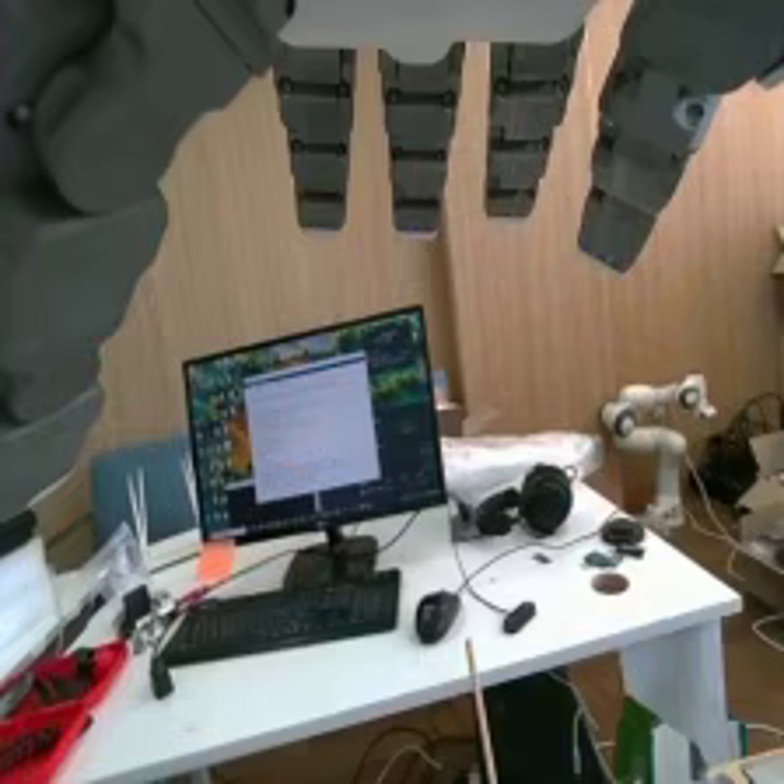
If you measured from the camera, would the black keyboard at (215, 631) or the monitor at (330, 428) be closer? the black keyboard
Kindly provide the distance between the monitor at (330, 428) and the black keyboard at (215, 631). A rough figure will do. about 0.37 m
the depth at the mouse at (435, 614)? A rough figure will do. about 0.78 m
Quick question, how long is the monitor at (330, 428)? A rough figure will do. about 0.54 m
